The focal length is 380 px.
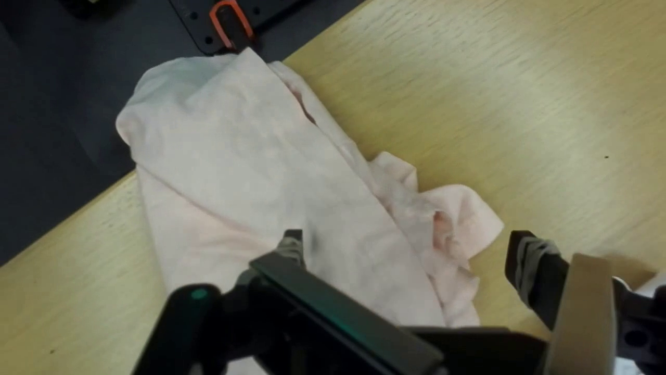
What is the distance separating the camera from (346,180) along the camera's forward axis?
0.595 ft

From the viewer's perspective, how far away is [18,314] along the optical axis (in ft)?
0.745

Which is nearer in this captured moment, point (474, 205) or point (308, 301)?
point (308, 301)

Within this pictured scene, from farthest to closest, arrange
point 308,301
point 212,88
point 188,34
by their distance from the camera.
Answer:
point 188,34
point 212,88
point 308,301

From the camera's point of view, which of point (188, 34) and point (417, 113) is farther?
point (188, 34)

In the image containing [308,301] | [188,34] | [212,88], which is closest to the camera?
[308,301]

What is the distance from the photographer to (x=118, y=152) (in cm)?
36.5

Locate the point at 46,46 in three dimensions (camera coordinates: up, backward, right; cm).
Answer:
(13.9, -37.1, -28.0)

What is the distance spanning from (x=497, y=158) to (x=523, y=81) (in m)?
0.047

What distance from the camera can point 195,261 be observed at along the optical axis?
0.206 m

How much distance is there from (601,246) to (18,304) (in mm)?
350

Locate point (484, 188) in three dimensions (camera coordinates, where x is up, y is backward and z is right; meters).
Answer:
(0.001, -0.228, 0.089)

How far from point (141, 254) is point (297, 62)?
147 mm

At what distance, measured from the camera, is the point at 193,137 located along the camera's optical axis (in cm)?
20.5

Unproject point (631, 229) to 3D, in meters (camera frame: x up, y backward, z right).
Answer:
(-0.024, -0.229, 0.178)

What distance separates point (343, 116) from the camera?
0.225m

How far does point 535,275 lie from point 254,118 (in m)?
0.148

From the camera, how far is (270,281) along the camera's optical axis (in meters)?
0.109

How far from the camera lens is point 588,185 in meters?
0.227

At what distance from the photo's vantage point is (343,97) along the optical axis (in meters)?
0.225

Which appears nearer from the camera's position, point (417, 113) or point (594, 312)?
point (594, 312)

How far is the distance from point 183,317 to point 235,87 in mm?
142

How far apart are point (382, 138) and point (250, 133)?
3.03 inches
